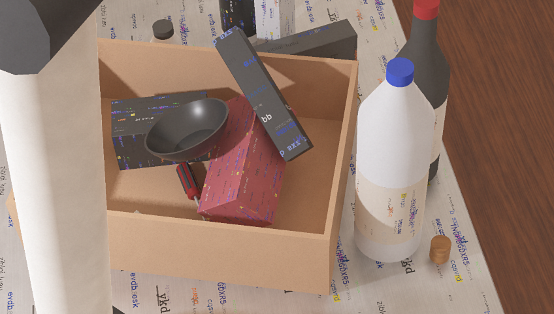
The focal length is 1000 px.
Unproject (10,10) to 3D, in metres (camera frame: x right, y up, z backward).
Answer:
(-0.156, 0.086, -0.584)

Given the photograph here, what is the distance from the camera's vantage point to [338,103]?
4.655ft

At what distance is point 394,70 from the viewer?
1.076 meters

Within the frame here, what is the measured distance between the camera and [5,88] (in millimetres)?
685

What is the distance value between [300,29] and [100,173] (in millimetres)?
825

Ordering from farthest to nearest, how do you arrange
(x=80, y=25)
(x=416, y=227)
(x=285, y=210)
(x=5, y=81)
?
(x=285, y=210)
(x=416, y=227)
(x=5, y=81)
(x=80, y=25)

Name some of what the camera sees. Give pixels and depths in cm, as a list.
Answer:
- screwdriver (189, 182): 135.8 cm
- cylinder (439, 249): 126.5 cm
- box (262, 93): 129.0 cm
- bowl (188, 130): 134.8 cm

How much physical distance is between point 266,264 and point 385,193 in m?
0.175

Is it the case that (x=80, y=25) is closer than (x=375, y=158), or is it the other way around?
(x=80, y=25)

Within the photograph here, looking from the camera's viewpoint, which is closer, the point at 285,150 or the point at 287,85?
the point at 285,150

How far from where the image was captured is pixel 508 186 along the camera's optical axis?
2.183m

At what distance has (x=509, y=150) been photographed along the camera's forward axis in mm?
2249

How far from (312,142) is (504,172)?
0.908 meters

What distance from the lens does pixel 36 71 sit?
0.619 metres

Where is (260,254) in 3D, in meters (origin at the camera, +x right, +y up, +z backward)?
(-0.020, -0.119, -1.217)

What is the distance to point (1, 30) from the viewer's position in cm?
60.4

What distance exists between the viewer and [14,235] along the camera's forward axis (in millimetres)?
1342

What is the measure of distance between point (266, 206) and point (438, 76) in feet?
0.888
